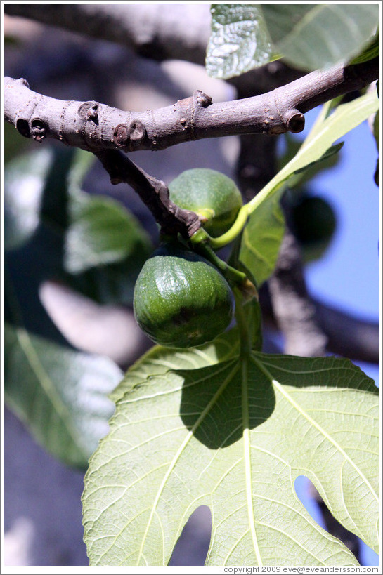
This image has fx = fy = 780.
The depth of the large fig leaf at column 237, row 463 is 35.3 cm.
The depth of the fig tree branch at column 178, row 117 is 29.9 cm.
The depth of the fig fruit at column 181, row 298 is 31.7 cm.
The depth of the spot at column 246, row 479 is 35.1 cm.
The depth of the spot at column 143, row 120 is 30.0 cm.
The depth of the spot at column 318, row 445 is 35.2 cm.
